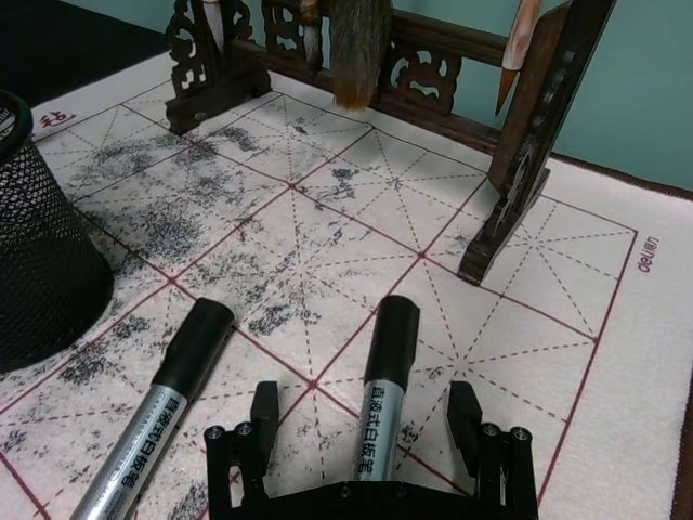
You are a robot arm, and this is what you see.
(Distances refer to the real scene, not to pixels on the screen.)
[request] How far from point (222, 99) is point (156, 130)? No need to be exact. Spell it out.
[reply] Six centimetres
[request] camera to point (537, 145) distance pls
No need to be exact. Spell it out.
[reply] Twenty centimetres
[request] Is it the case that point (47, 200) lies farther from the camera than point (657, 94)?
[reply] No
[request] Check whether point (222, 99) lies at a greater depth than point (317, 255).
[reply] Yes
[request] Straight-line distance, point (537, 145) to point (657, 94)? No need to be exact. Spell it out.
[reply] Fourteen centimetres
